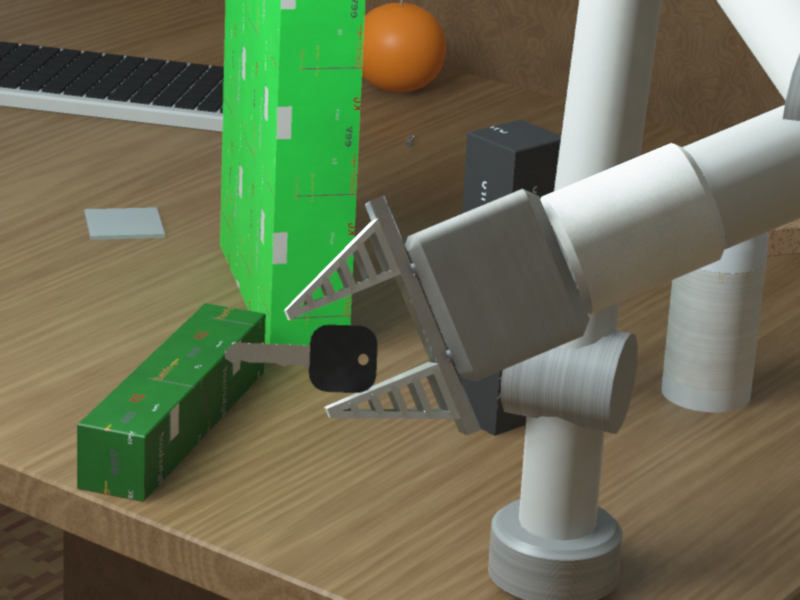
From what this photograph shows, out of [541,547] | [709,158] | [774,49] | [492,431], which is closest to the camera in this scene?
[709,158]

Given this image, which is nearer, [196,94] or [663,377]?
[663,377]

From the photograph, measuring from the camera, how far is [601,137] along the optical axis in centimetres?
126.5

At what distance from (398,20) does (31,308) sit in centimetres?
54.9

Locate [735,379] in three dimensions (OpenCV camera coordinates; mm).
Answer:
(211, 50, 1563)

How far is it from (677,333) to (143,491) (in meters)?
0.363

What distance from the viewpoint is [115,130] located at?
200.5 centimetres

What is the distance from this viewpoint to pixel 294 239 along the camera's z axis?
1579mm

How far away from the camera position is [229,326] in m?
1.549

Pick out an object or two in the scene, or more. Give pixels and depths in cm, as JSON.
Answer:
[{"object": "key", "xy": [322, 357], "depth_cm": 91.2}, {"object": "bottle", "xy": [716, 330], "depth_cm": 154.6}]

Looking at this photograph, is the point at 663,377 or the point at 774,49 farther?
the point at 663,377

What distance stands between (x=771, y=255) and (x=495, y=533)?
553 mm

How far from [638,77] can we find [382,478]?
1.058 ft

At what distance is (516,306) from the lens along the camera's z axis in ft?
2.954

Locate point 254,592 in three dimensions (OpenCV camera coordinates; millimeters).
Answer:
(-80, 161, 1365)

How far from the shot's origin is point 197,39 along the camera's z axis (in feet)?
7.363

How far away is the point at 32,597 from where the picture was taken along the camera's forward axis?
2821 millimetres

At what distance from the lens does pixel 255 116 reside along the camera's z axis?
161.9 cm
